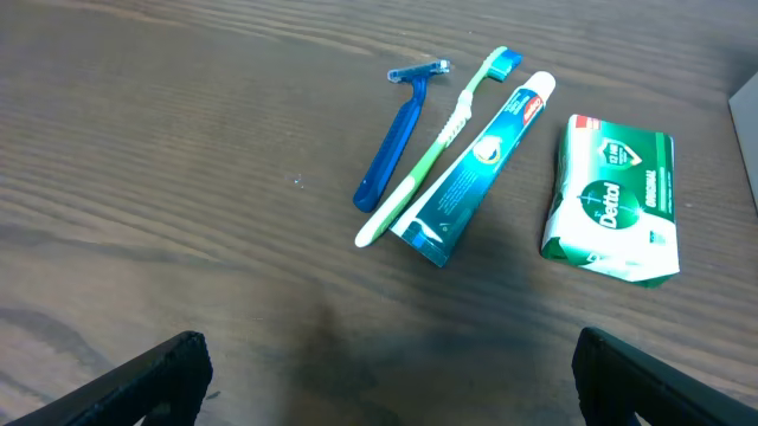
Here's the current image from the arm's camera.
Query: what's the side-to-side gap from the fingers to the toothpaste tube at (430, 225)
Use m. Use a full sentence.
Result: The lateral offset of the toothpaste tube at (430, 225) from the gripper fingertips is 0.026m to the right.
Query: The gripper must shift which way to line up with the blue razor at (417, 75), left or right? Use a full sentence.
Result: To grasp the blue razor at (417, 75), the jaws have to slide right.
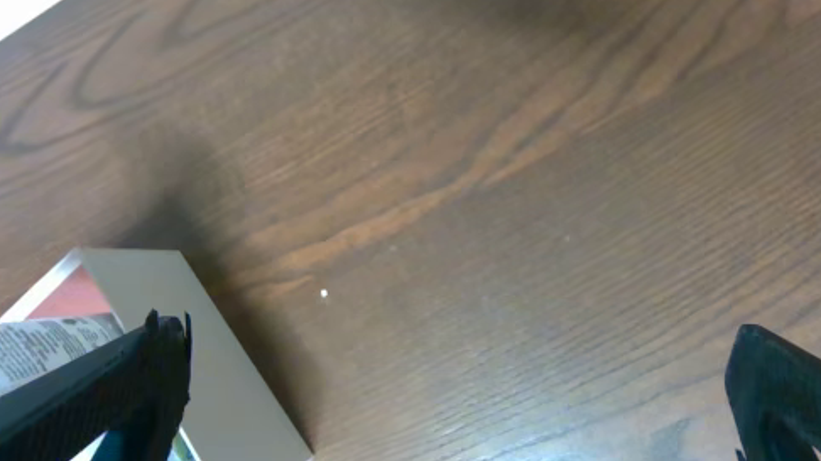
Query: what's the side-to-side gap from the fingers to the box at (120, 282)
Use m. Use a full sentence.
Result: The lateral offset of the box at (120, 282) from the gripper fingertips is 0.219m to the left.
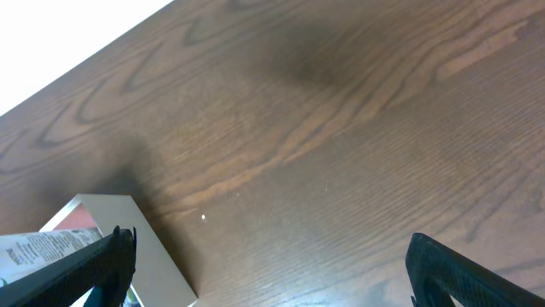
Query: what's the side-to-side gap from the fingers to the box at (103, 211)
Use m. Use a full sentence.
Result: The lateral offset of the box at (103, 211) from the gripper fingertips is 0.218m to the left.
